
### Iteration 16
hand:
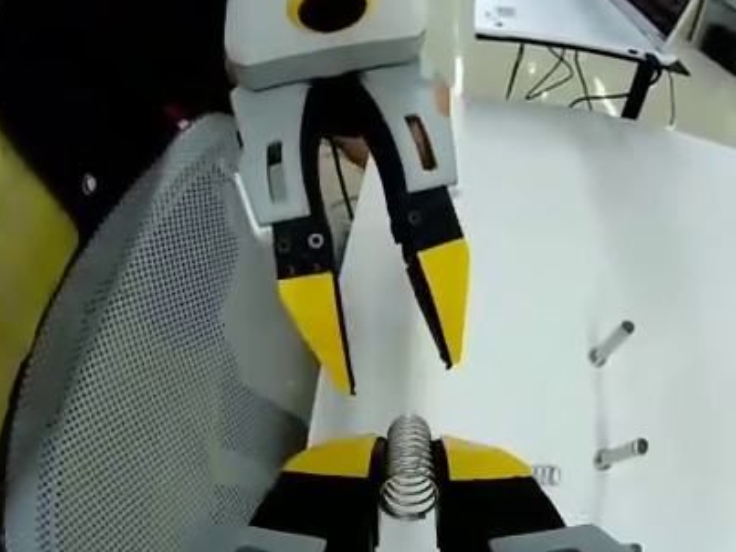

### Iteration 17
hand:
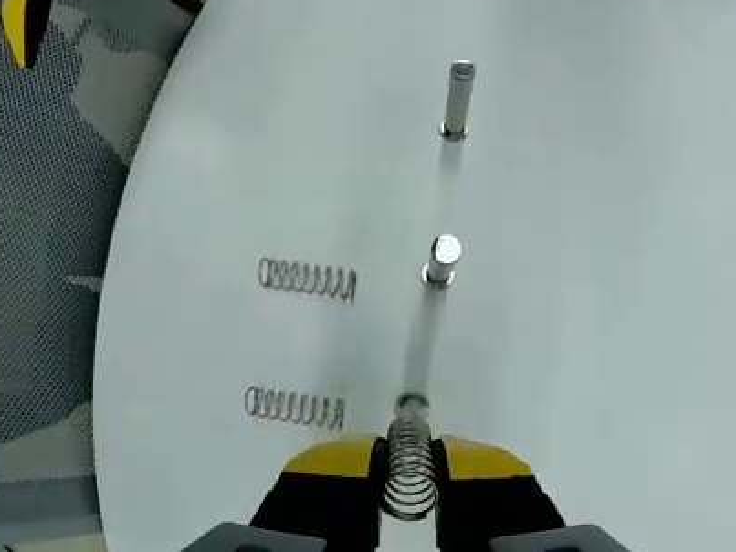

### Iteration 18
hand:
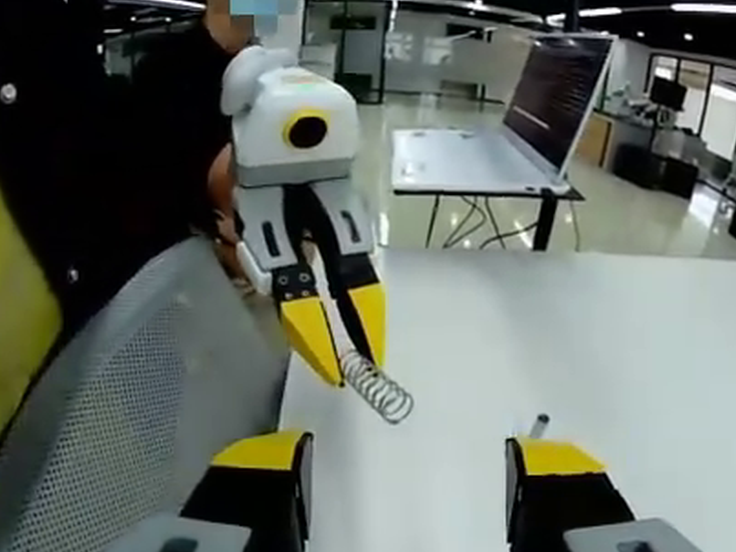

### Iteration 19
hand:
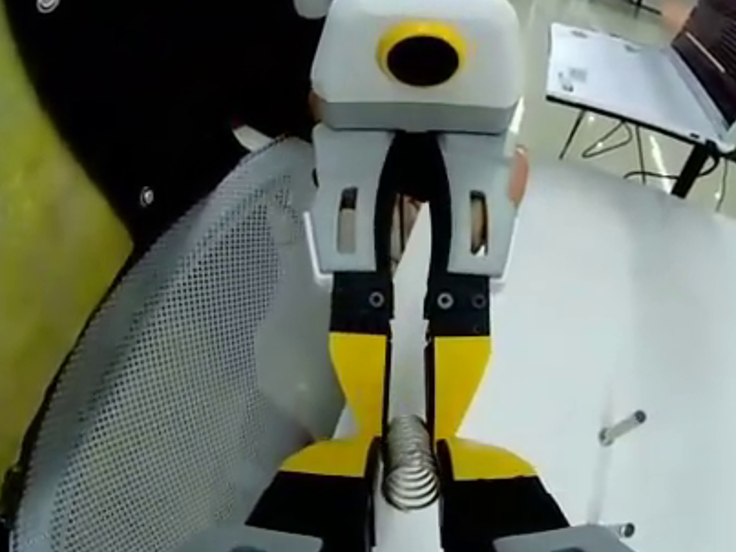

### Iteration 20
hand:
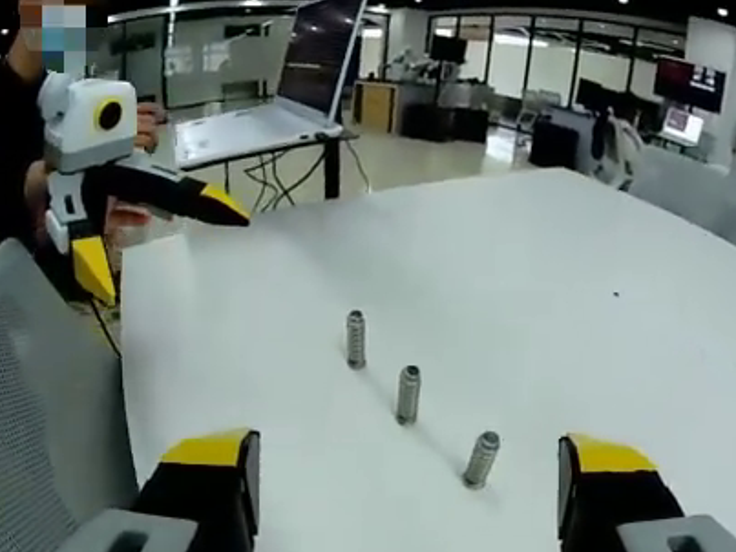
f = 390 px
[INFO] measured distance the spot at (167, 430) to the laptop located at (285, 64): 76.7 centimetres
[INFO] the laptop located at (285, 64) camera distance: 75.9 centimetres
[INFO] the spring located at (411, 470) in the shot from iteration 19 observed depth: 10.0 centimetres
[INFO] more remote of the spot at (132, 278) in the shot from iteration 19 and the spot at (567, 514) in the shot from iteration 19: the spot at (567, 514) in the shot from iteration 19
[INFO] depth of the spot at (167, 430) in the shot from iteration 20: 27.5 centimetres
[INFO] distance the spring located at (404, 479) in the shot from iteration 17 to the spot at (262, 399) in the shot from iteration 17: 12.4 centimetres
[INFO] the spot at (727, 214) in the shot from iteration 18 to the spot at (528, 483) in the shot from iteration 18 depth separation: 315.2 centimetres
